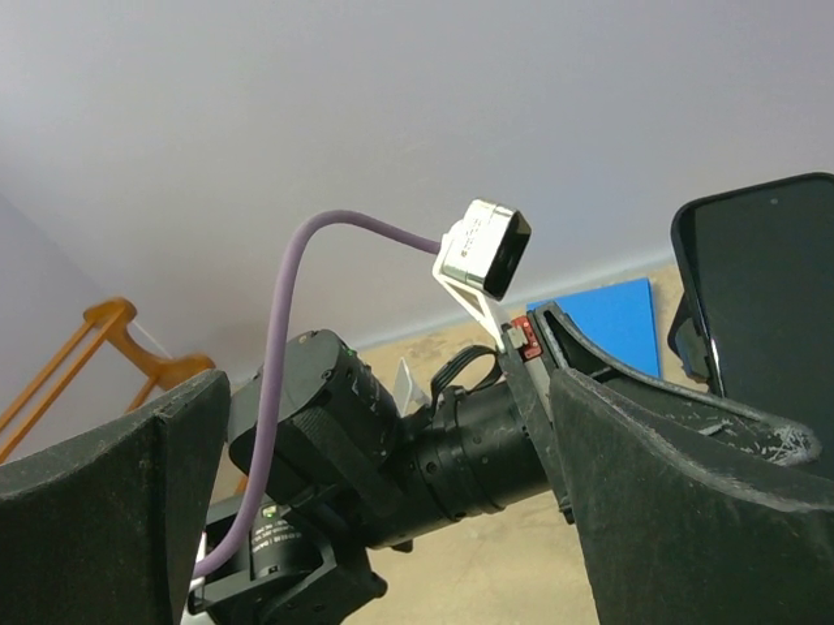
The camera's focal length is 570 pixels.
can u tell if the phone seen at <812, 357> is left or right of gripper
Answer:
I'm going with right.
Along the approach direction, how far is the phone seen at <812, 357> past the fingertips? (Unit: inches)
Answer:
Around 2.2 in to go.
